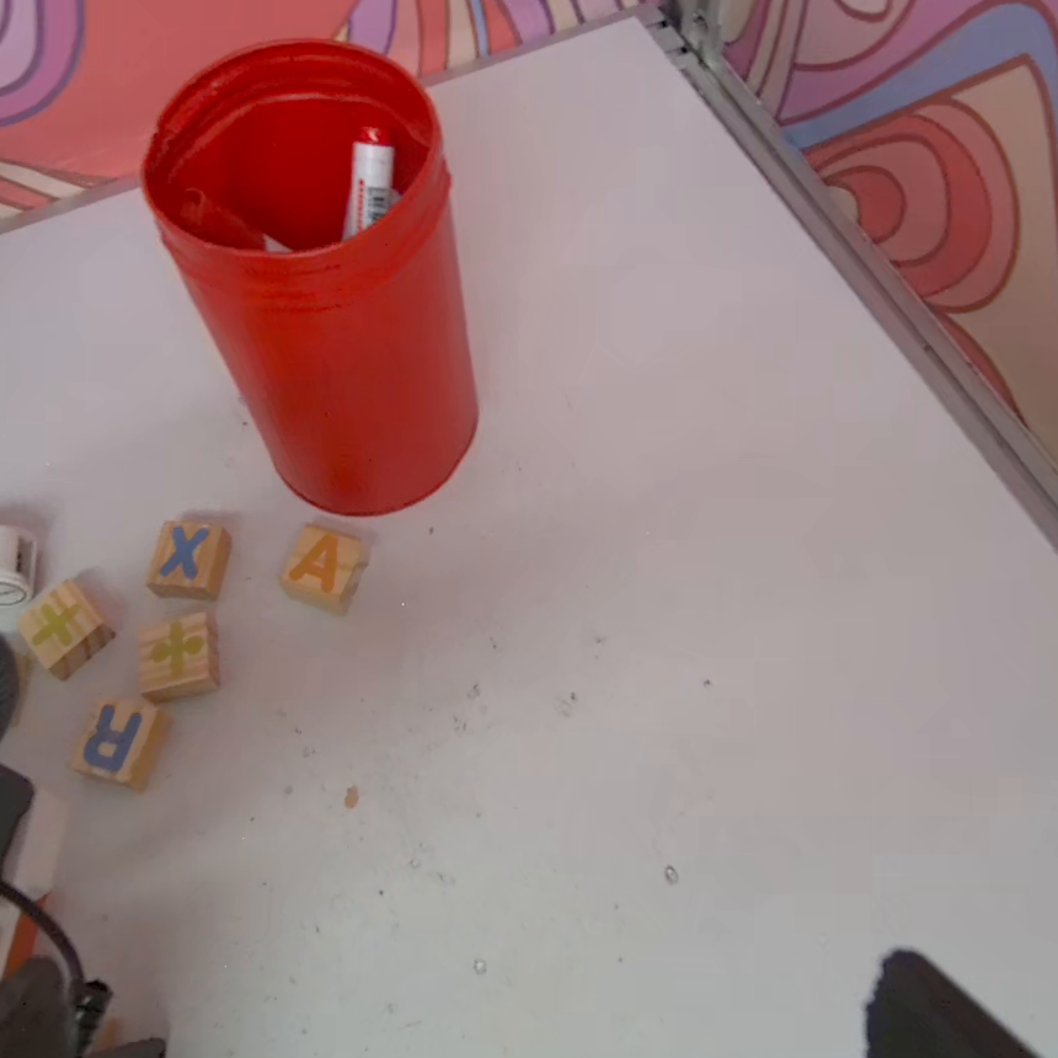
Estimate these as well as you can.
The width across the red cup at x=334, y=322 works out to 94 mm.
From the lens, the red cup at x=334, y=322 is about 292 mm away.
